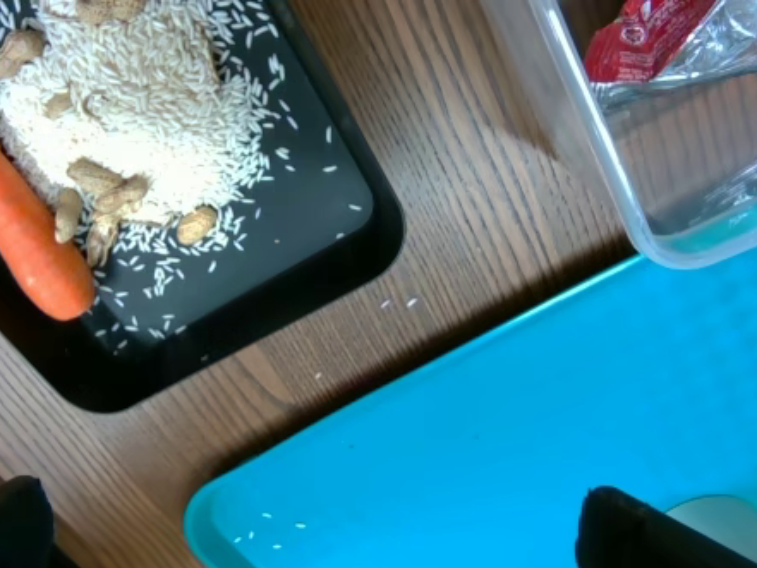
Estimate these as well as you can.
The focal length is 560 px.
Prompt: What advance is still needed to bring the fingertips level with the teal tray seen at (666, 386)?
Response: 19.0 centimeters.

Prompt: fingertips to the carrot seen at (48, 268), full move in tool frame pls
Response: Left by 12.3 centimeters / down by 2.3 centimeters / forward by 16.7 centimeters.

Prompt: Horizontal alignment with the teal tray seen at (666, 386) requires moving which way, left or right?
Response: Right.

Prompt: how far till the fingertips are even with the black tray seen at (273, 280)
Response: 19.3 centimeters.

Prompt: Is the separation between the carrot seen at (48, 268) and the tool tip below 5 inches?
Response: No.

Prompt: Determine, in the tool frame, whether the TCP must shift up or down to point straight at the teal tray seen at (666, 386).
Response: Down.

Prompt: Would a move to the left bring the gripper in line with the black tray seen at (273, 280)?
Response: Yes.

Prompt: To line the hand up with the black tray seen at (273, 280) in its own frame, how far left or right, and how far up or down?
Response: Left by 2.1 centimeters / down by 4.0 centimeters.

